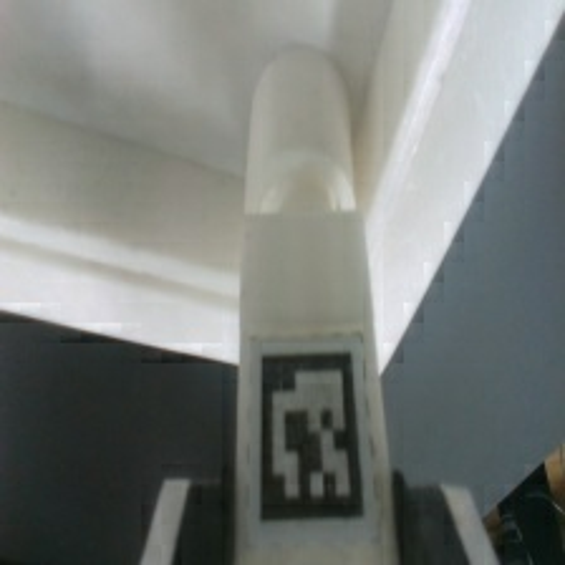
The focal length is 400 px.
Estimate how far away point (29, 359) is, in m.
0.204
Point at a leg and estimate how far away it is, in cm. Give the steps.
Location: (308, 303)
Edges: (240, 307), (369, 307)
Apparent span = 369 - 240 = 129 px
True span: about 2.5 cm
Distance from the camera = focal length * true span / apparent span = 400 * 2.5 / 129 = 7.8 cm
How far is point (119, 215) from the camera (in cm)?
12.5
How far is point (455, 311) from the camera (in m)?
0.185
